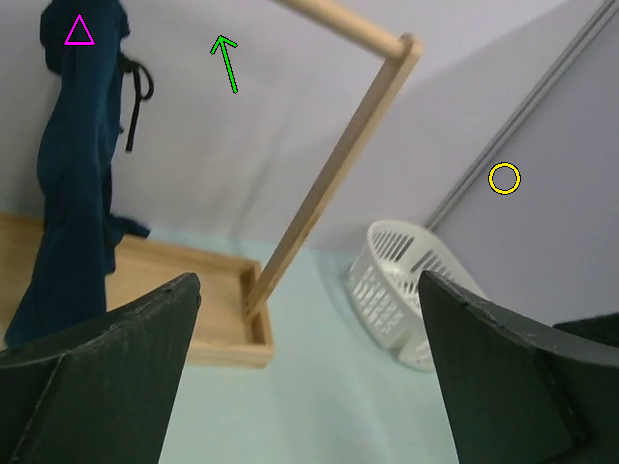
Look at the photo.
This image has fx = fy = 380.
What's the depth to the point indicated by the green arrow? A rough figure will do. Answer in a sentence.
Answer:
The camera is separated from the point indicated by the green arrow by 617 mm.
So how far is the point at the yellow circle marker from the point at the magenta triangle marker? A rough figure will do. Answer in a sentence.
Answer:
The point at the magenta triangle marker lies at a distance from the point at the yellow circle marker of about 973 mm.
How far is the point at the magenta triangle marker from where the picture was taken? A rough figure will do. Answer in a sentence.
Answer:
Looking through the camera, the point at the magenta triangle marker is about 305 mm away.
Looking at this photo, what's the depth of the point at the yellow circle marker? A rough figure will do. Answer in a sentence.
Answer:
The distance between the lens and the point at the yellow circle marker is 988 mm.
